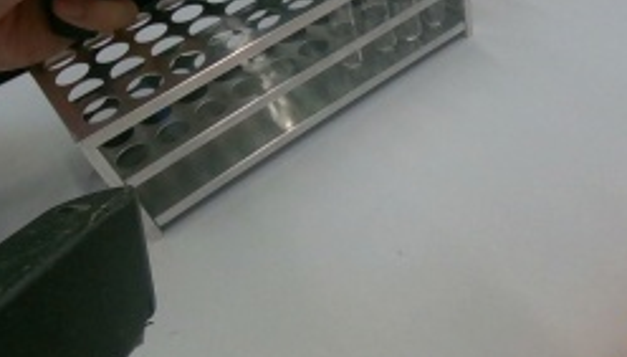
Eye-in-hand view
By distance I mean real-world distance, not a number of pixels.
1. Straight-line distance, the point at (97,241) to the point at (117,178)? A rough figure will do.
21 cm.
2. Along the viewing direction, how far away is the point at (3,112)? A rough figure will do.
46 cm.
3. Estimate the true distance between the point at (289,262) and the point at (468,94). A rough figure will do.
15 cm.
